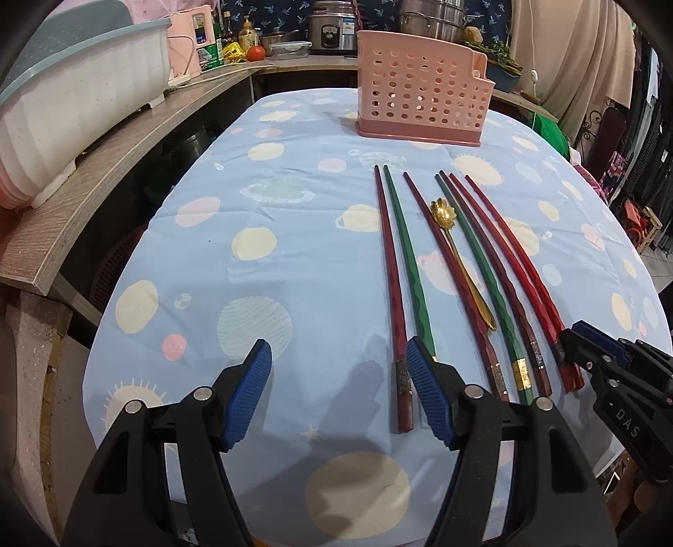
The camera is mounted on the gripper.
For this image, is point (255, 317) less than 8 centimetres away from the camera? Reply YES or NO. NO
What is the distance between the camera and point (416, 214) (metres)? 0.210 metres
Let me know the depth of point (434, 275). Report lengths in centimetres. 17.3 centimetres
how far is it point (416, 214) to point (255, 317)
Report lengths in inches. 6.0 inches
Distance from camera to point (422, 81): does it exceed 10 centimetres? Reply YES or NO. YES
